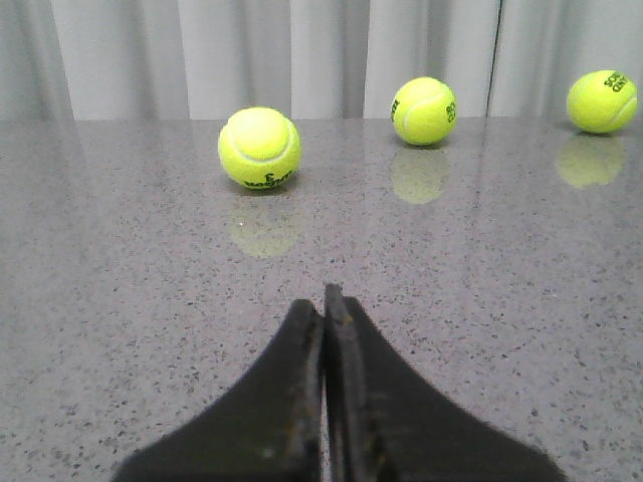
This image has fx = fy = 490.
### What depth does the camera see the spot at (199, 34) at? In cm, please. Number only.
59.6

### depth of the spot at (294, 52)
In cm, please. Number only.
60.2

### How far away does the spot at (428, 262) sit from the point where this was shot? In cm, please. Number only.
29.6

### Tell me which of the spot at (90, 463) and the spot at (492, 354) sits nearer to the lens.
spot at (90, 463)

